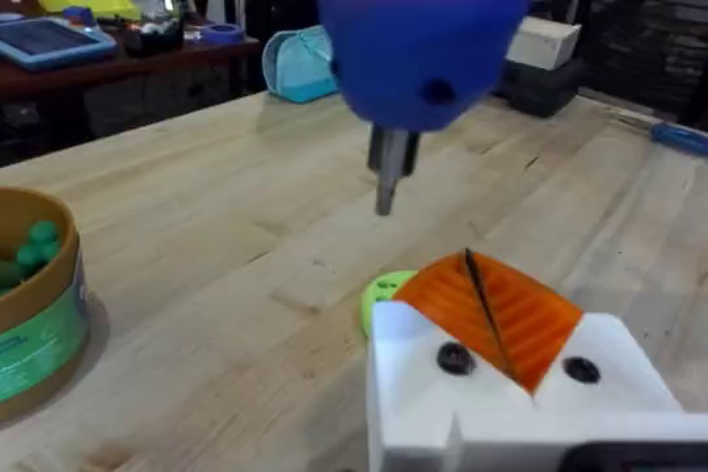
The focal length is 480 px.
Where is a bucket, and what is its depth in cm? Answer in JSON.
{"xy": [1, 308], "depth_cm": 25.3}
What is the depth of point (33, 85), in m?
1.088
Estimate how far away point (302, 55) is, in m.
0.727
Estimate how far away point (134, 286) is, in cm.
39.6
